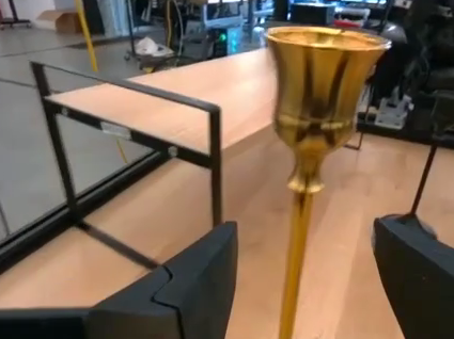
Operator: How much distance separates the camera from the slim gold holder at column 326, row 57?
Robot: 8.1 centimeters
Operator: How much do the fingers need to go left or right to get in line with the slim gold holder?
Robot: right by 0.3 centimeters
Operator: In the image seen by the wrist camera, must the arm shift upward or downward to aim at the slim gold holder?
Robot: up
